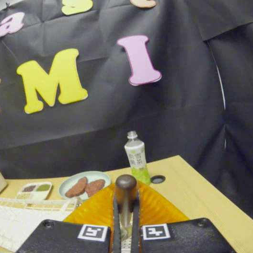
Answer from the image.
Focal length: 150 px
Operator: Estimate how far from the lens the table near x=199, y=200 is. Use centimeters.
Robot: 33.2
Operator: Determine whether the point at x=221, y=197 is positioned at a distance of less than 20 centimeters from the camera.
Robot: no
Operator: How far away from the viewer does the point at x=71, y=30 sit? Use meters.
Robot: 0.648
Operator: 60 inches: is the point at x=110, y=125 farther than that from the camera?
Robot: no
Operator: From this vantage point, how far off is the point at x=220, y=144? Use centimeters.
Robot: 81.6
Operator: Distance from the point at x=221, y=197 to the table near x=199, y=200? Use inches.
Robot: 2.5
